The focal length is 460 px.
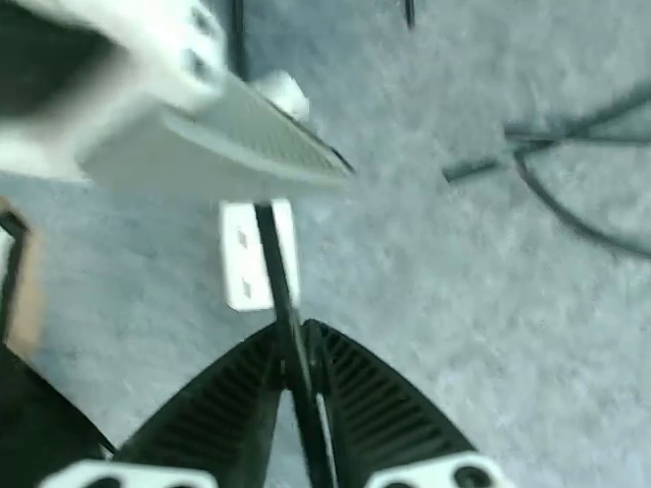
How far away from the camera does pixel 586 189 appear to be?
21.1 cm

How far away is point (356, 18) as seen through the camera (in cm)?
19.2

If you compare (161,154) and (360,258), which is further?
(360,258)

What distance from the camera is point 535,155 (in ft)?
0.677

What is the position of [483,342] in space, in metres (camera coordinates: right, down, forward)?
(0.072, 0.048, 0.224)

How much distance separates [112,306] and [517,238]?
0.190 meters

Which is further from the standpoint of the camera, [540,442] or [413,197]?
[540,442]

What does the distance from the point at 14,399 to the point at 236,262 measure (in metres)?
0.116

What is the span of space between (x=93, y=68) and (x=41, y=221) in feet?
0.532

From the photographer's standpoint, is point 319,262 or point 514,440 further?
point 514,440

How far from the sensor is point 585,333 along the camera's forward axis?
0.225 meters

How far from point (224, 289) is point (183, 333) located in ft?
0.096

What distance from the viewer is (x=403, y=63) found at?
0.196 m

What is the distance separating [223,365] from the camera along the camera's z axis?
4.26 inches

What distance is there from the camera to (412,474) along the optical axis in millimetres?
79

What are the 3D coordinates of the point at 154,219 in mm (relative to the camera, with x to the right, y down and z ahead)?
(-81, -11, 205)

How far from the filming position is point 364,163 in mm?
204

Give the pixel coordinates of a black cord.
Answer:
(273,255)
